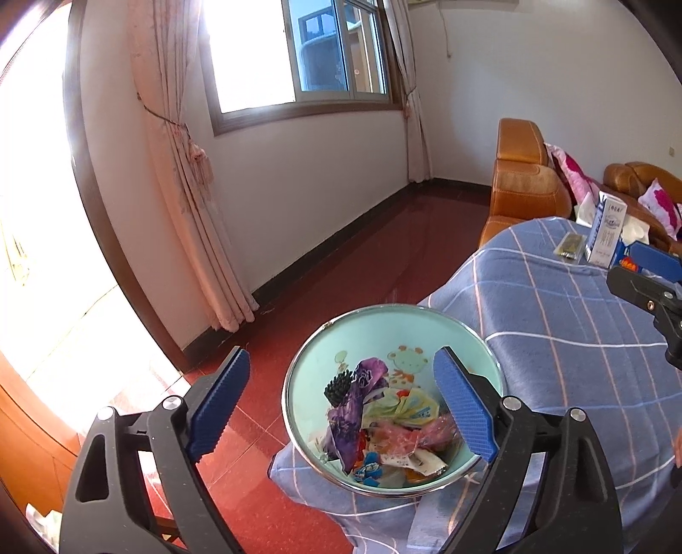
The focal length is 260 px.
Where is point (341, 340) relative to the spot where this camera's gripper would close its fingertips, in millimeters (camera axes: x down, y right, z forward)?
(41, 0, 194)

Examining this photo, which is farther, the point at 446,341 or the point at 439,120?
the point at 439,120

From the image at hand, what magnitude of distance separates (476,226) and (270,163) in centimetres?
157.0

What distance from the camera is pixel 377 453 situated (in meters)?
0.246

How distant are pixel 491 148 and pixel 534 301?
2.493 meters

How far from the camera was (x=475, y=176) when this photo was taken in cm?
227.6

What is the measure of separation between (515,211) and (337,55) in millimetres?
1544

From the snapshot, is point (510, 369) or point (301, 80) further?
point (301, 80)

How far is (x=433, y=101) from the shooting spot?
80.02 inches

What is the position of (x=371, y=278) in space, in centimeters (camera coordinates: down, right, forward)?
(-1.2, 16.9, 145.3)

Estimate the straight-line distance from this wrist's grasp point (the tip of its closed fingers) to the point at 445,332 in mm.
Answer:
213

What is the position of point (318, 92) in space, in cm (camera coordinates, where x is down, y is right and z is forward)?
(-113.7, -13.8, 129.7)

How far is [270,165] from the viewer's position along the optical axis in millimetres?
1134

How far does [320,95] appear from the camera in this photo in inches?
51.78

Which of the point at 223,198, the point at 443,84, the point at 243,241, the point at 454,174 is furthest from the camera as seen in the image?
the point at 454,174

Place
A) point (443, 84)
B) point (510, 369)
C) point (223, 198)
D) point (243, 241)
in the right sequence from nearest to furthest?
point (510, 369), point (223, 198), point (243, 241), point (443, 84)

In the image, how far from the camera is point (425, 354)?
0.342 meters

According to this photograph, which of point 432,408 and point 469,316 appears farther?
point 432,408

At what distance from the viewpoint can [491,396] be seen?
2.91 inches

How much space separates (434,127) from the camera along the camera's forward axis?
2185 millimetres

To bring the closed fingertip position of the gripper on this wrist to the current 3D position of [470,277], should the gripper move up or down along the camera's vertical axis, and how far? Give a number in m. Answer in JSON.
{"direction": "up", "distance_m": 0.038}

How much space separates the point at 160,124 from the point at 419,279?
1.388m

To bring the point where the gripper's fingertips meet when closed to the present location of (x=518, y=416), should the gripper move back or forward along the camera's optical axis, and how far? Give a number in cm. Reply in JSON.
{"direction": "back", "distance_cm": 7.0}

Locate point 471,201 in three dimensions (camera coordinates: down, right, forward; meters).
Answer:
(-0.758, 1.255, 2.244)

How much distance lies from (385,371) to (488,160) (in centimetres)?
262.0

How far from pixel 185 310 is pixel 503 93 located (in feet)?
9.611

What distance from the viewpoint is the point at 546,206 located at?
0.896 m
